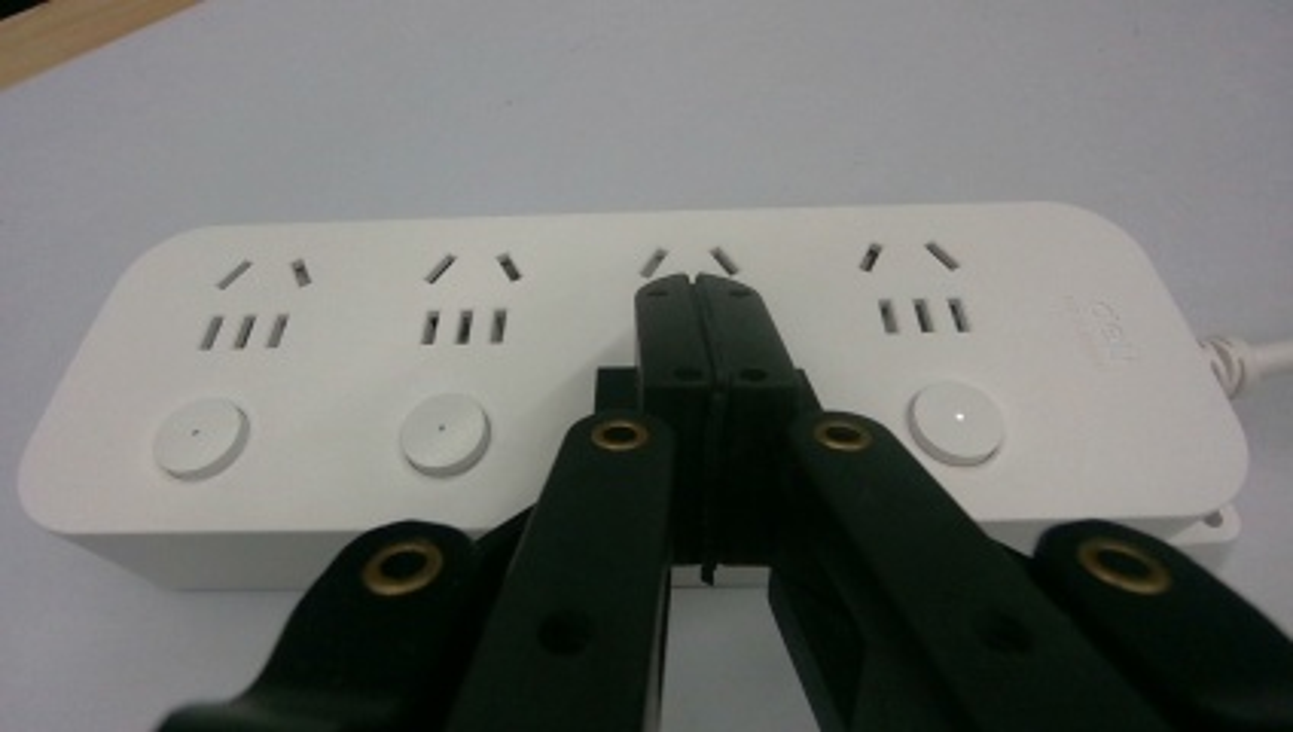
In reality, the neighbours @ (x=446, y=434) is 0.5 inches wide.
